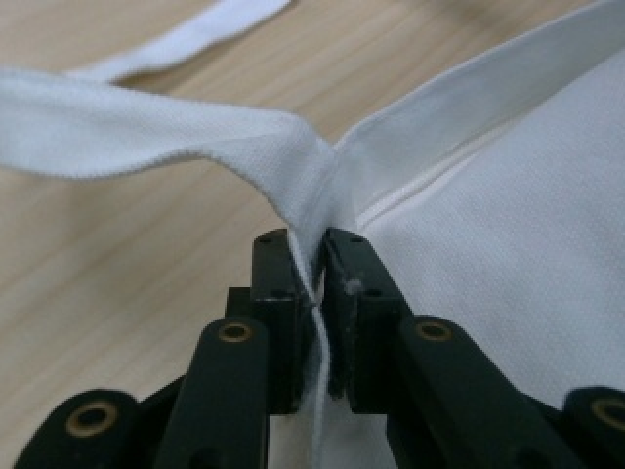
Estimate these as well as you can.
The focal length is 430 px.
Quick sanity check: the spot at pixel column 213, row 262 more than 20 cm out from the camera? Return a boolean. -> False
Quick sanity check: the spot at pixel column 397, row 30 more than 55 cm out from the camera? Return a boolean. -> False
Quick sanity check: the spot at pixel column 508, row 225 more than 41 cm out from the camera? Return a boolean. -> False
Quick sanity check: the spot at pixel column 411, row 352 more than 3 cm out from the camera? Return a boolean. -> True
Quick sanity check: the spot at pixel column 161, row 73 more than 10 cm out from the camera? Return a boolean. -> True
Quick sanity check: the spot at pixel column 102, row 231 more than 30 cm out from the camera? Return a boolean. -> False
